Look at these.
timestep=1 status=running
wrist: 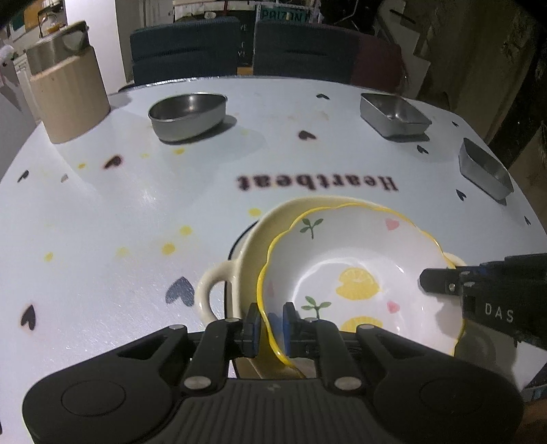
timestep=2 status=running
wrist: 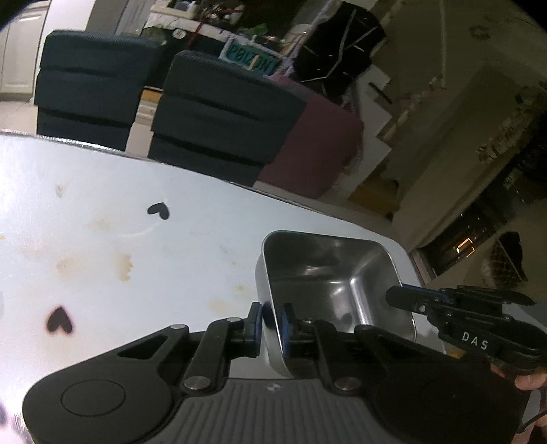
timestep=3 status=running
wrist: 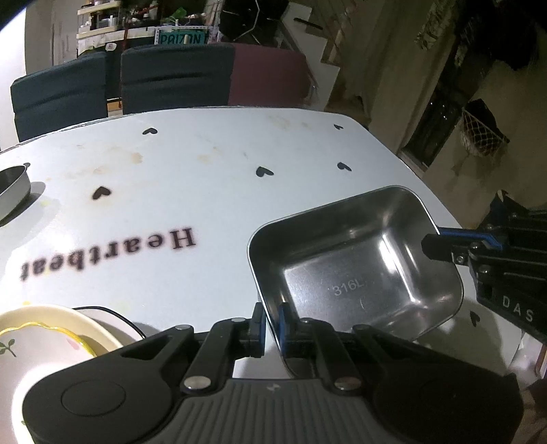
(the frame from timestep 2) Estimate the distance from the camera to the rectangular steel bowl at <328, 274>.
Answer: roughly 9.1 in
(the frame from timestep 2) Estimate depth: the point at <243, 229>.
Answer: roughly 13.6 in
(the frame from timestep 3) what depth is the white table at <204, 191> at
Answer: roughly 12.6 in
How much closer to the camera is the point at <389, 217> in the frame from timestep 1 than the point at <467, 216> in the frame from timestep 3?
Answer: 61.9 in
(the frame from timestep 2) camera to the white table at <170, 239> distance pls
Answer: roughly 10.9 in
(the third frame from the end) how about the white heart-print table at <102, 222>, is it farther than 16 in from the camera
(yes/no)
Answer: no
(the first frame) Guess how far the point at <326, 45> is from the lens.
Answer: roughly 26.9 in
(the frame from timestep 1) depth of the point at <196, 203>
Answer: roughly 10.9 in
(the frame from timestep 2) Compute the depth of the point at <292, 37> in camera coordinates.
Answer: roughly 52.3 in
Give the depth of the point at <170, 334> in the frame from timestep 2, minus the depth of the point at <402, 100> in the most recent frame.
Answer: -76.6 in
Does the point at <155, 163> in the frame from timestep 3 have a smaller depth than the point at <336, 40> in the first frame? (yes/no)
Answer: yes
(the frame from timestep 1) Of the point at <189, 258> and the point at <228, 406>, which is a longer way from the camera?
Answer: the point at <189, 258>
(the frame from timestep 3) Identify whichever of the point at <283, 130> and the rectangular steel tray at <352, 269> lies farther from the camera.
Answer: the point at <283, 130>
